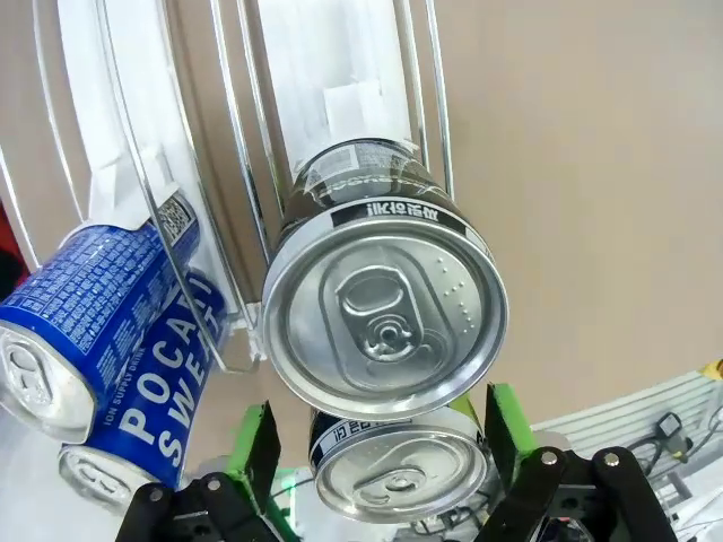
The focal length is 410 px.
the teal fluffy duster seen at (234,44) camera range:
not in view
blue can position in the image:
(109,311)
